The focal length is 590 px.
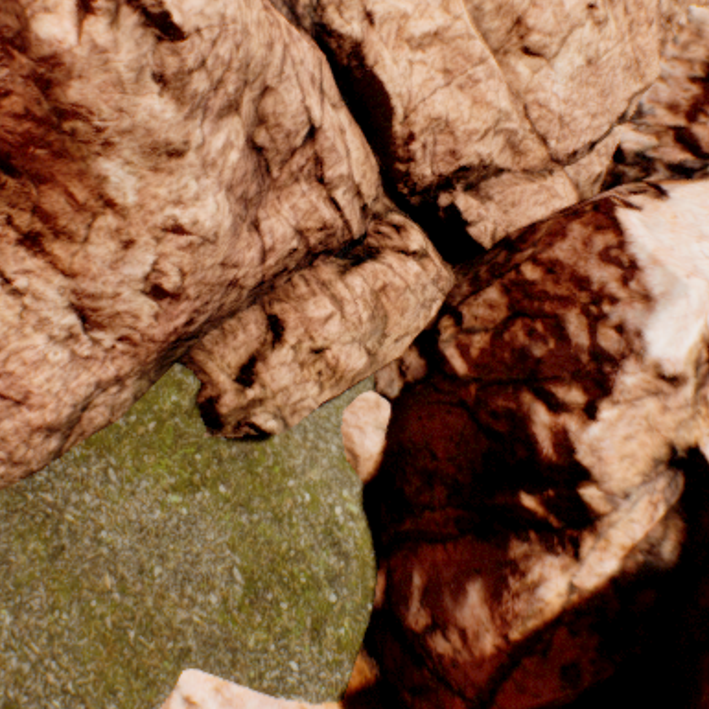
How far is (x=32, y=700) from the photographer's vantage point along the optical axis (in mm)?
6194

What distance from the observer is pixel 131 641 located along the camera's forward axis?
6184mm

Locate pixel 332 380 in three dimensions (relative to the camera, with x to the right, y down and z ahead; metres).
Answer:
(-0.24, 0.23, 6.45)

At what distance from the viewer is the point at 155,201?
470 cm

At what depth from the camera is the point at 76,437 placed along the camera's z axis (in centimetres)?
613

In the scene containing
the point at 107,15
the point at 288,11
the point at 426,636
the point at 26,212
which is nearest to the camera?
the point at 107,15

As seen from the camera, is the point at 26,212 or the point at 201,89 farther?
the point at 26,212

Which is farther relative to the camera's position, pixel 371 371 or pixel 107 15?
pixel 371 371

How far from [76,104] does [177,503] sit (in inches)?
158

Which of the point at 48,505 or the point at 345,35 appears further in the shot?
the point at 48,505

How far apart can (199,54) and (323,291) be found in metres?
2.82

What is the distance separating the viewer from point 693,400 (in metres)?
5.43

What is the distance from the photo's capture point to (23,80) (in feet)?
12.6

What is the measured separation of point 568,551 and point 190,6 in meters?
5.45

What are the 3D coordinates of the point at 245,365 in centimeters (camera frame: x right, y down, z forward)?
(-114, 7, 625)

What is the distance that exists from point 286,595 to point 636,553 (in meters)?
3.34

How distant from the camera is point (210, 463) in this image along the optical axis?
249 inches

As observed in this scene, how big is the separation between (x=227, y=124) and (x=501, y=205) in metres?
3.62

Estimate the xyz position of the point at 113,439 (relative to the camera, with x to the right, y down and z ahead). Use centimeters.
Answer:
(-248, 82, 623)

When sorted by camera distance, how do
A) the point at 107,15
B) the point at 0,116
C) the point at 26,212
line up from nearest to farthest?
the point at 107,15, the point at 0,116, the point at 26,212

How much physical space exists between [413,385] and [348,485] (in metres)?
1.28

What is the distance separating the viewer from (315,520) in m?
6.53

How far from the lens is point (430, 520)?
635 centimetres
